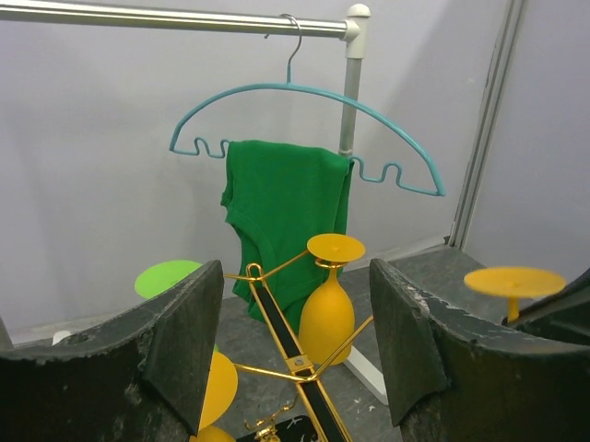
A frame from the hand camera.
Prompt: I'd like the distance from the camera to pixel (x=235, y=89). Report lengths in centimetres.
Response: approx. 48.3 cm

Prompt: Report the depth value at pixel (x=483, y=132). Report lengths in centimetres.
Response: approx. 90.3 cm

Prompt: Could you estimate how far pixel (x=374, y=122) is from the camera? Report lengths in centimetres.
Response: approx. 77.2 cm

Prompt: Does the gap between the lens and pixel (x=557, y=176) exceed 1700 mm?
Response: no

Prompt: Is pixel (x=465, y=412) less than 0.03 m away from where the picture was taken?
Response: no

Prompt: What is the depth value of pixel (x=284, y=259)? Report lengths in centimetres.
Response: approx. 54.1 cm

